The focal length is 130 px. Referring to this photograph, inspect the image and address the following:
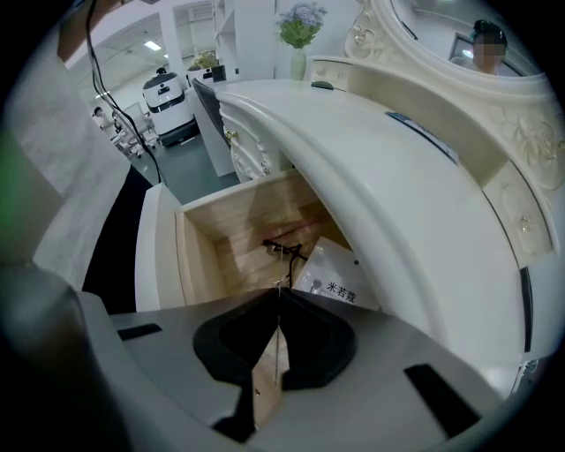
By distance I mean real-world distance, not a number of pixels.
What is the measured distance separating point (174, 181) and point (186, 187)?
0.898 feet

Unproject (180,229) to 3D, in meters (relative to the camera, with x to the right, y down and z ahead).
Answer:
(-0.094, 0.005, 0.105)

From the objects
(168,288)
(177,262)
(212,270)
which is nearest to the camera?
(168,288)

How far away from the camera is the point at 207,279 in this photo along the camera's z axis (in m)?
0.117

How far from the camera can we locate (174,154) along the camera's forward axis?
1.486 m

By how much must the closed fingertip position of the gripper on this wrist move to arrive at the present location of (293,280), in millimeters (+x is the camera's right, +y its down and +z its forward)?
(20, 16, 49)

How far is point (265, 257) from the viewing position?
16.7 centimetres

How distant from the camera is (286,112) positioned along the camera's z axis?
0.313 ft

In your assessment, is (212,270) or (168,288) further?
(212,270)

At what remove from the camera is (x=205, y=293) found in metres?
0.100

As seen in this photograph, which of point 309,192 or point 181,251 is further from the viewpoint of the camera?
point 309,192

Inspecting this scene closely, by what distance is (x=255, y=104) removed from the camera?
0.119 meters

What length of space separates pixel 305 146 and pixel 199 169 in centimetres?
162.4

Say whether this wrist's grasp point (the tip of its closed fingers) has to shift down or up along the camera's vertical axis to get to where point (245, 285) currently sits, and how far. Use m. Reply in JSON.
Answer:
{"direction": "down", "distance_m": 0.024}

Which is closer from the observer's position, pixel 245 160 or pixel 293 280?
pixel 293 280

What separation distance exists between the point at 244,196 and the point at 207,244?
0.252 feet

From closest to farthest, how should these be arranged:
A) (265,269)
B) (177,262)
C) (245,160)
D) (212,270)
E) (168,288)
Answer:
(168,288), (177,262), (212,270), (265,269), (245,160)

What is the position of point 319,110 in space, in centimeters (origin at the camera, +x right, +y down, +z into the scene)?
(3.5, -10.9, 10.4)

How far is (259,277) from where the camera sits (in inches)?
6.22

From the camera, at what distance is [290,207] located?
18.1 centimetres

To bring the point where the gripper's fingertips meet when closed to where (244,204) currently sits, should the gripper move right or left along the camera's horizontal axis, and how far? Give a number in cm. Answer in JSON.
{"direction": "left", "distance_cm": 3.5}

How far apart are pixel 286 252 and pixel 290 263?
0.57 inches

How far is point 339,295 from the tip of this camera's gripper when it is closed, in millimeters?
88

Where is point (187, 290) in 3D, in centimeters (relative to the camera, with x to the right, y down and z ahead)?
(-7.2, 5.0, 8.2)

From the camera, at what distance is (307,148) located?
0.229ft

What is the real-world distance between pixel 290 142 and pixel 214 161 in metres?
1.212
